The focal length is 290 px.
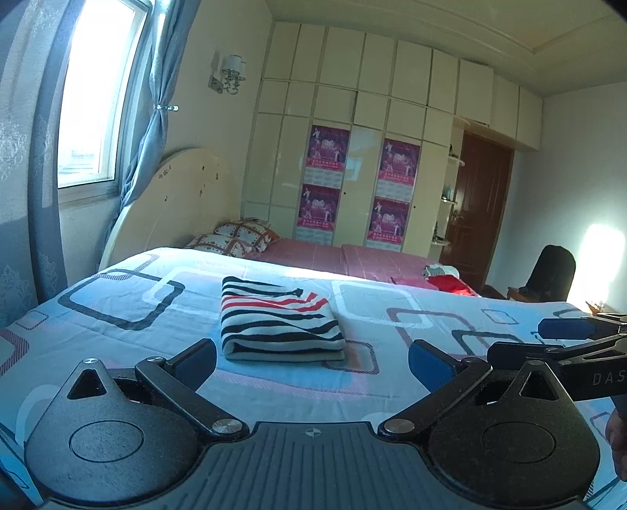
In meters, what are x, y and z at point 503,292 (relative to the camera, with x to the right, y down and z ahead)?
(2.474, 0.228, 3.295)

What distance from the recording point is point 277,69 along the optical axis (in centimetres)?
246.6

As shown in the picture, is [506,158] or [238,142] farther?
[506,158]

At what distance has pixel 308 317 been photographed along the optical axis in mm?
557

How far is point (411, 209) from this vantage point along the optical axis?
293.4 cm

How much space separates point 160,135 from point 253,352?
3.589 ft

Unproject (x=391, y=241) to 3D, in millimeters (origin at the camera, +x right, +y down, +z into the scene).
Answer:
(803, -358, 3040)

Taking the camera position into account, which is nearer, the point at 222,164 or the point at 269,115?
the point at 222,164

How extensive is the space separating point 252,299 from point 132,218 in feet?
2.79

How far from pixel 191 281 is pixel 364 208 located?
8.142 feet

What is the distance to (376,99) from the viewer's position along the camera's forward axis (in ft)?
8.39

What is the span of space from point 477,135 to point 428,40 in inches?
54.92

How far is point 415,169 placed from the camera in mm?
2795

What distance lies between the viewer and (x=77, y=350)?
0.34 m

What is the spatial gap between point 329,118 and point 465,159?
5.973ft

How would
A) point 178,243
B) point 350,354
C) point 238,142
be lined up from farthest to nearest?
point 238,142
point 178,243
point 350,354

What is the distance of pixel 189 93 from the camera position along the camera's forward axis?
1.35 m

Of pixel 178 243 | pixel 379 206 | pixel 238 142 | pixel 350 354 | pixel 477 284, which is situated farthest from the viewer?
pixel 477 284

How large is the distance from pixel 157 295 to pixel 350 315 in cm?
45.6

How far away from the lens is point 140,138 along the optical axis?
1.02 metres

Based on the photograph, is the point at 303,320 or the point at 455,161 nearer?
the point at 303,320

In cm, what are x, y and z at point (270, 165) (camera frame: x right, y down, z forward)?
(-46.2, -111.0, 280.2)

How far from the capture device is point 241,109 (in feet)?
7.45
